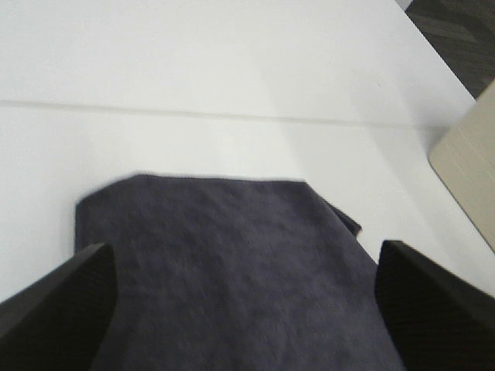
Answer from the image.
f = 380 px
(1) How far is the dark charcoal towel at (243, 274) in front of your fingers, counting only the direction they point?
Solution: 0.206 m in the pointing direction.
